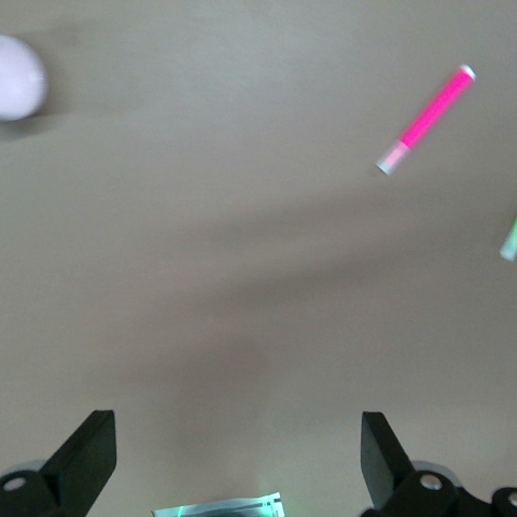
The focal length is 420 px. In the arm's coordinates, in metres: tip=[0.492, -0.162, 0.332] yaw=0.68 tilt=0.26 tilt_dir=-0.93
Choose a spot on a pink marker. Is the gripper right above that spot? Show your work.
Pink marker: at (462, 80)
Spot straight below the gripper: (258, 216)
Error right in the image ≈ 0.218 m
Error up in the image ≈ 0.142 m
Image right, in the arm's axes = (cos(yaw), sin(yaw)) = (cos(0.68), sin(0.68)) = (0.778, 0.629)
Image up, in the arm's axes = (-sin(yaw), cos(yaw)) = (-0.629, 0.778)
Move = error right * image right + error up * image up = 0.218 * (0.778, 0.629) + 0.142 * (-0.629, 0.778) = (0.080, 0.248) m
Target = tip + move = (0.492, -0.162) + (0.080, 0.248) = (0.572, 0.086) m
Length of the move = sqrt(0.080^2 + 0.248^2) = 0.261 m
Lined up (within 0.02 m)? 0.261 >= 0.02, so no
